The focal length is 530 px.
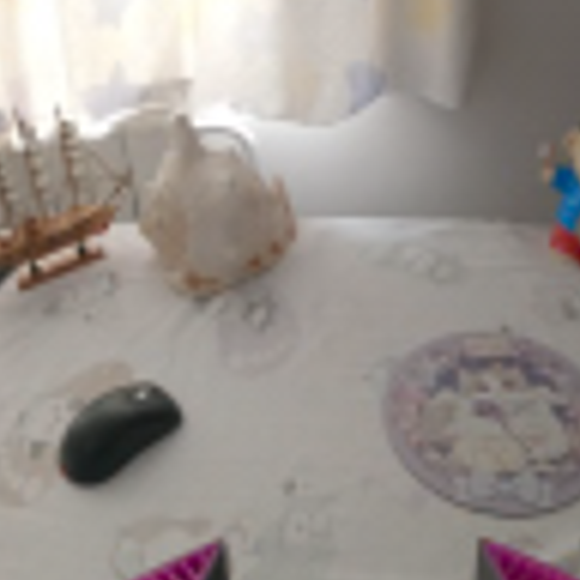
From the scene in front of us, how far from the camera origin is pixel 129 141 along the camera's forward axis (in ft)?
2.959

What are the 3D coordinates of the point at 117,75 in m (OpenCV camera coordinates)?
(-0.319, -0.392, 0.867)

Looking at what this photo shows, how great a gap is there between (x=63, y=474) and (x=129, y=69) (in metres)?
0.728

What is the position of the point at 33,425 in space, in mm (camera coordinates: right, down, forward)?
(-265, 128, 478)

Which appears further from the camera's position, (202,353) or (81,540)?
(202,353)

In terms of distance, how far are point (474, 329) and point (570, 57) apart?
565 millimetres

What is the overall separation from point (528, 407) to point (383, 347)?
0.164m

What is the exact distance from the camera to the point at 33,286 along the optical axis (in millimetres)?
682

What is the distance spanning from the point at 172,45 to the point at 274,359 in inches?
25.91

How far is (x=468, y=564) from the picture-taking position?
0.344 meters

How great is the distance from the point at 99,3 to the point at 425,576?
93.8cm

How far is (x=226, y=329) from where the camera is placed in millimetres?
588

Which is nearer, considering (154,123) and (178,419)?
(178,419)

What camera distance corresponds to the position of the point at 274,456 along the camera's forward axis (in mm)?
445

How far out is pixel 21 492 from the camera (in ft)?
1.360

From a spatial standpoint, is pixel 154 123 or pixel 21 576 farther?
pixel 154 123

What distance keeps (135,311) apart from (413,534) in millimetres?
413

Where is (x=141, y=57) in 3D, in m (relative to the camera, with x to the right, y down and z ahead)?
(-0.281, -0.431, 0.881)

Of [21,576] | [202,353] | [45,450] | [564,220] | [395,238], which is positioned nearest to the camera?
[21,576]

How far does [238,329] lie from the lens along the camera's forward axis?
1.925 ft

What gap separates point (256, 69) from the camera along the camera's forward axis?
807mm

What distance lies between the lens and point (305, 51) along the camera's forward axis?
74.1cm

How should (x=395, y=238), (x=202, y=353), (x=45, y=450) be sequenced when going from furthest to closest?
1. (x=395, y=238)
2. (x=202, y=353)
3. (x=45, y=450)
